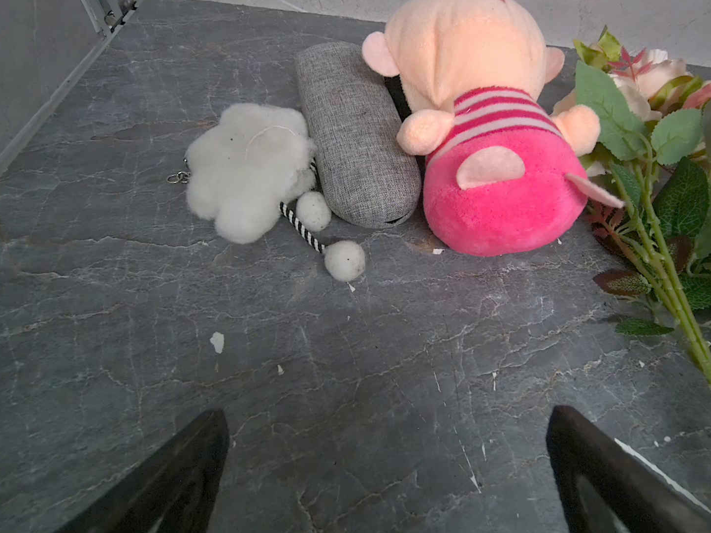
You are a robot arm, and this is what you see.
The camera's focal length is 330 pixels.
The white fluffy toy and the plush doll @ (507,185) differ in distance from the gripper's fingertips, and the farther object is the white fluffy toy.
The grey fabric case @ (369,177) lies, in relation to the white fluffy toy, on the right side of it in the image.
